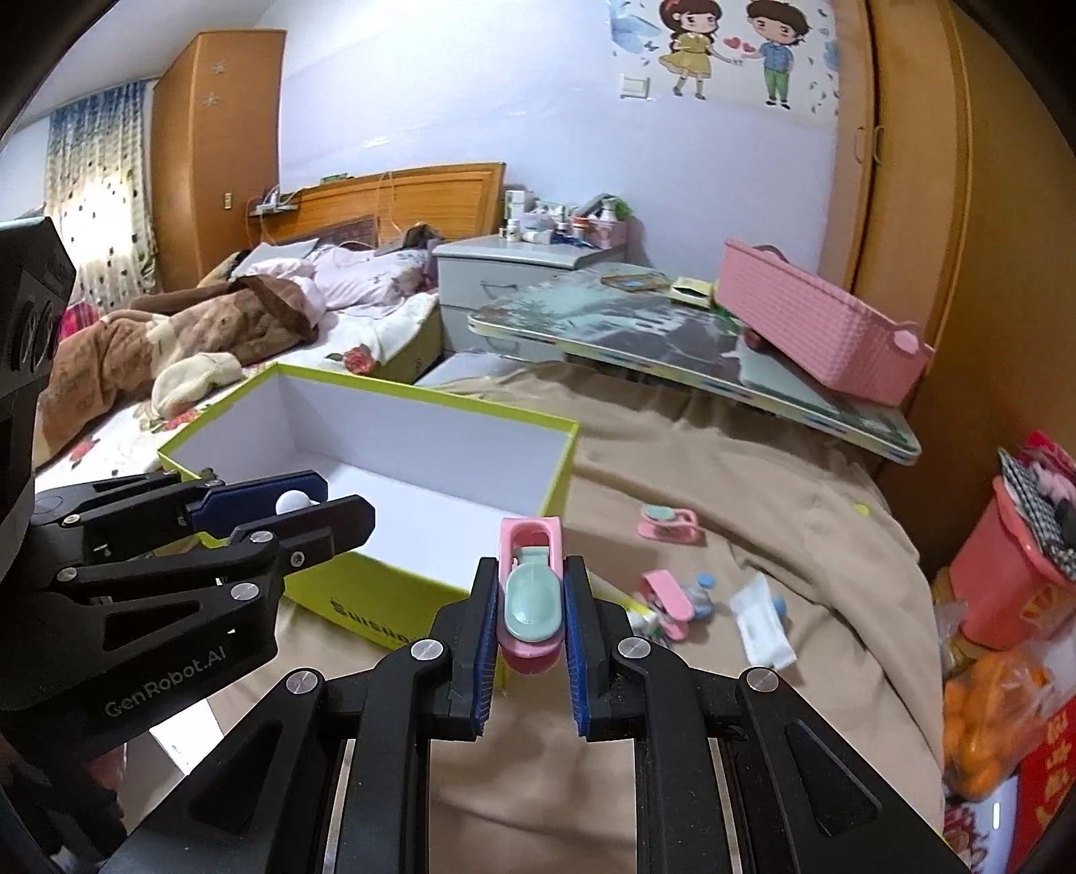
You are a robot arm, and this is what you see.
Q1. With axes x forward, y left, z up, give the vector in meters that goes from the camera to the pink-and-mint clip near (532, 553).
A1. (0.120, 0.001, -0.027)

